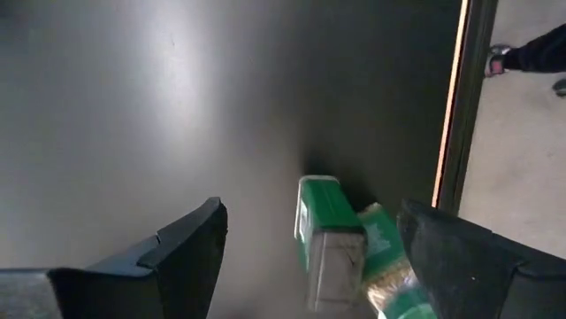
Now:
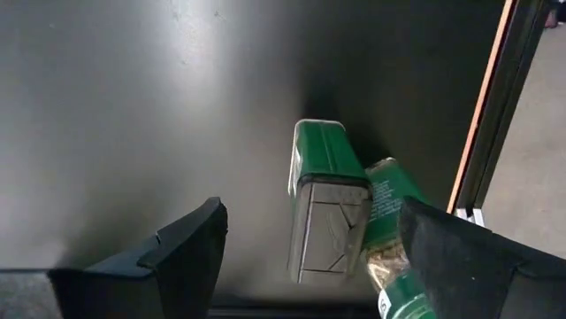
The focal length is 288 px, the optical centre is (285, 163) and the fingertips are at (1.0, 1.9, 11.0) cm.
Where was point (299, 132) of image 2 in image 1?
[304, 188]
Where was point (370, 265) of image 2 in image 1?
[369, 293]
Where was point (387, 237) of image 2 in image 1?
[380, 270]
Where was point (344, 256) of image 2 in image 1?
[349, 286]
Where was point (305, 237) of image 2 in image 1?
[319, 273]
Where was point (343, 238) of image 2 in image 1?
[348, 273]
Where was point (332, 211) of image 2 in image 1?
[339, 253]
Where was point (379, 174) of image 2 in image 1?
[369, 217]
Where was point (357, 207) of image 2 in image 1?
[357, 249]
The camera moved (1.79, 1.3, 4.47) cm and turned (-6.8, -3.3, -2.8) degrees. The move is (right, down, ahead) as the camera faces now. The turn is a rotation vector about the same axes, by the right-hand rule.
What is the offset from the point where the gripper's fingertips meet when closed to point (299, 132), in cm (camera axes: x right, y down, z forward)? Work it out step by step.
Same point in image 1: (304, 188)
Lens distortion: small
Corrected for the turn = (304, 188) rotated by (6.8, 3.3, 2.8) degrees = (320, 155)
Disparity in y = 155 - 132 = 23 px
Pixels from centre = 155 - 163 = -8 px
Depth = (focal length * move down - pixels from centre * move ahead) / disparity = (288 * 1.3 - (-8) * 4.47) / 23 = (374.4 - (-35.76)) / 23 = 410.16 / 23 = 17.8 cm
Right of the camera = (x - centre x) * depth / focal length = (299 - 285) * 17.8 / 288 = 0.9 cm
Down from the camera = (y - centre y) * depth / focal length = (132 - 163) * 17.8 / 288 = -1.9 cm
From the fingertips = (right, down, depth) - fingertips = (0.9, -1.9, 17.8) - (1.0, 1.9, 11.0) = (-0.1, -3.8, 6.8) cm
Would the fingertips close on that exact spot? no
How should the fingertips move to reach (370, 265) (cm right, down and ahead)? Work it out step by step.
Same point in image 1: (369, 293)
Lens distortion: small
Corrected for the turn = (369, 293) rotated by (6.8, 3.3, 2.8) degrees = (378, 260)
Disparity in x = 378 - 370 = 8 px, too small to triangulate
Depth ≈ 13.5 cm
Right of the camera = (x - centre x) * depth / focal length = (370 - 285) * 13.5 / 288 = 4.0 cm
Down from the camera = (y - centre y) * depth / focal length = (265 - 163) * 13.5 / 288 = 4.8 cm
From the fingertips = (right, down, depth) - fingertips = (4.0, 4.8, 13.5) - (1.0, 1.9, 11.0) = (3.0, 2.9, 2.5) cm
Would the fingertips close on that exact spot? no
